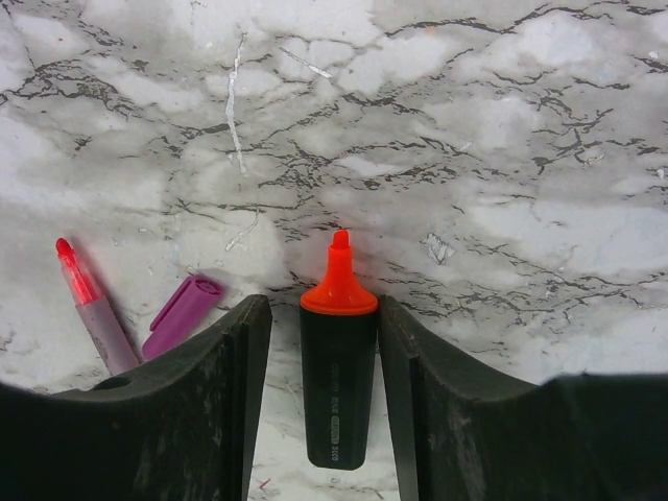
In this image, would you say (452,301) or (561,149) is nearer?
(561,149)

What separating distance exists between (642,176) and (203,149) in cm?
14.5

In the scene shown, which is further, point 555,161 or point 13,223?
point 13,223

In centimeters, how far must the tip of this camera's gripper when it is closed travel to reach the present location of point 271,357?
3.4

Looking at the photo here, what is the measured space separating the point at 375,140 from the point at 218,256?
0.071 m

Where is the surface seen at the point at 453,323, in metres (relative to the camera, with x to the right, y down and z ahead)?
(0.043, 0.026, 0.152)

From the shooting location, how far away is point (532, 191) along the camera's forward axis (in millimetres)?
134

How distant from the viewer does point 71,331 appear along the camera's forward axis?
172 mm

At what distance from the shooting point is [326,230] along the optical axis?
14.6 cm

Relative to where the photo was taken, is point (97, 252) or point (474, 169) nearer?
point (474, 169)

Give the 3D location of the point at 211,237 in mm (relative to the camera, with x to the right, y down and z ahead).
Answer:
(-46, -6, 151)

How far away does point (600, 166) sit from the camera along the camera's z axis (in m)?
0.129

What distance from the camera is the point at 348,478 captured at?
18.1cm

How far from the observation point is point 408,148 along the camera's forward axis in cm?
13.4

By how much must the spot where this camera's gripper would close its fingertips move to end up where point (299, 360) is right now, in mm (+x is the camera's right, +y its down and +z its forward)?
(-9, 23, 15)

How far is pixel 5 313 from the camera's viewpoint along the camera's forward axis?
173mm

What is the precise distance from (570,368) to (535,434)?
13.7 cm

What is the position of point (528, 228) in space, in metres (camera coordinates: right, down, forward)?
(0.065, -0.009, 0.138)

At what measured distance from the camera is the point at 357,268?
14.9cm

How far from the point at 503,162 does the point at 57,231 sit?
0.166 meters

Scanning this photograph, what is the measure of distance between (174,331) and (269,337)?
0.124 feet

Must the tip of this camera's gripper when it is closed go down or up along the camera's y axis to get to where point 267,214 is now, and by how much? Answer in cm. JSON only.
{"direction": "up", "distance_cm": 3.3}

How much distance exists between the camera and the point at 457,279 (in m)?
0.146

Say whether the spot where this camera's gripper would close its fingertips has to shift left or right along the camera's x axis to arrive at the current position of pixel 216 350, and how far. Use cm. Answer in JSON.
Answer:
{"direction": "left", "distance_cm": 2.2}

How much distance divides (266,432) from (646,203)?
0.551 feet
